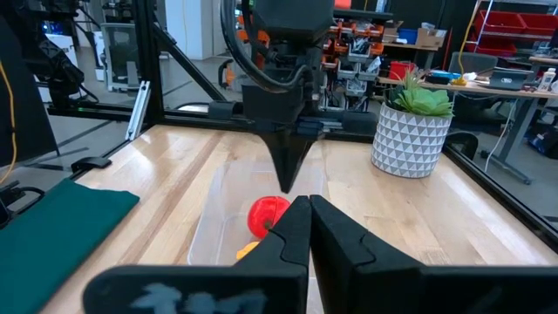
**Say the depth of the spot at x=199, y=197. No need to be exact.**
17 in

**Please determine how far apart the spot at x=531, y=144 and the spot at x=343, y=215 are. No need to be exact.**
172 in

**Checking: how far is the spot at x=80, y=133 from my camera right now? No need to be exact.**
105 in

